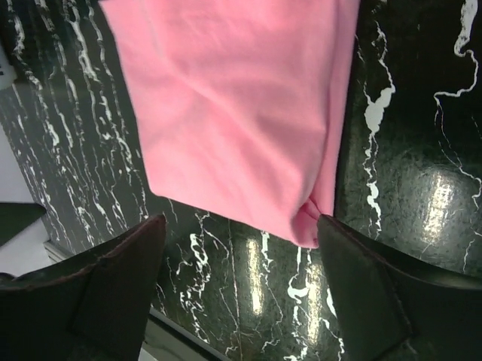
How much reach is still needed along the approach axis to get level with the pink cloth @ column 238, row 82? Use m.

0.093

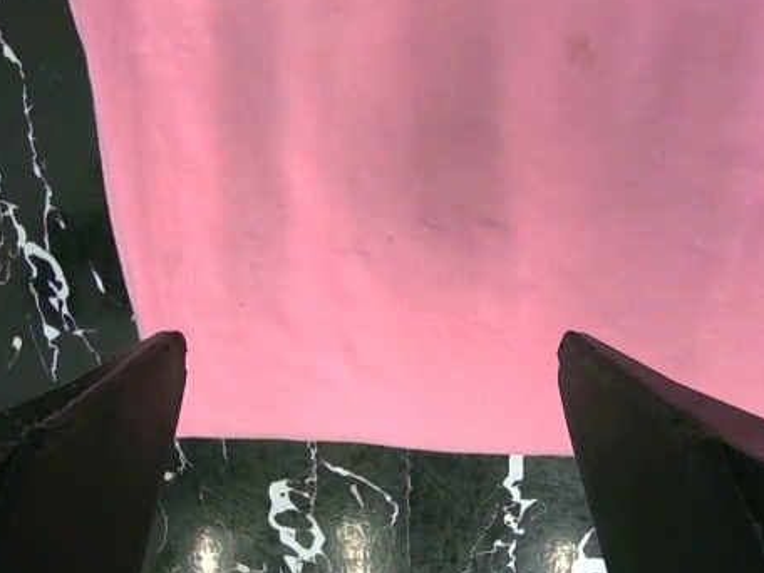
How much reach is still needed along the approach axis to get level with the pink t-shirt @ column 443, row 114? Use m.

0.069

